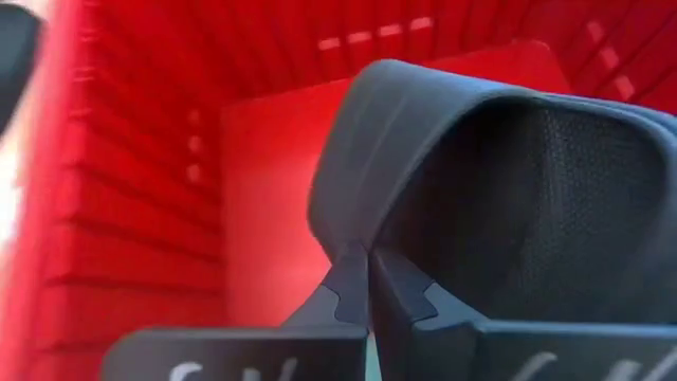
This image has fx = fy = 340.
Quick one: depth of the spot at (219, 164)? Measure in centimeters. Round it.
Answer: Roughly 38 cm.
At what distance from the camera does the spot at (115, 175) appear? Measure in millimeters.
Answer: 223 mm, roughly.
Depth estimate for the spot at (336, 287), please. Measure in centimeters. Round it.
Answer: The depth is 7 cm.
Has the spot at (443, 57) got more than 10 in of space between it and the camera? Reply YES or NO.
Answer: YES
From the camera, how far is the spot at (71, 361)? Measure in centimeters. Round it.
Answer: Depth: 17 cm.
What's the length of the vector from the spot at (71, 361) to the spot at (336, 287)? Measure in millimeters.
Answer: About 174 mm apart.
